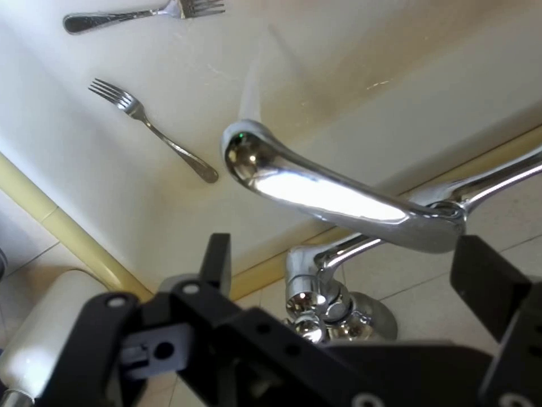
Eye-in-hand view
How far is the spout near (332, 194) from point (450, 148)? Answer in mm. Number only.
273
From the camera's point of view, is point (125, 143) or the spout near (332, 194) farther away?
point (125, 143)
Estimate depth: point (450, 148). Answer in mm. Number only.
427
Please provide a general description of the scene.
The view looks down into a white basin with two metal forks lying in it. A shiny chrome faucet extends over the basin, and pale tiles are visible beyond its yellowish edge. Black gripper parts appear along the bottom of the image.
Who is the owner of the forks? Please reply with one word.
Unknown
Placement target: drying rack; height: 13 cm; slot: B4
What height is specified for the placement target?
The specified height is 13 cm.
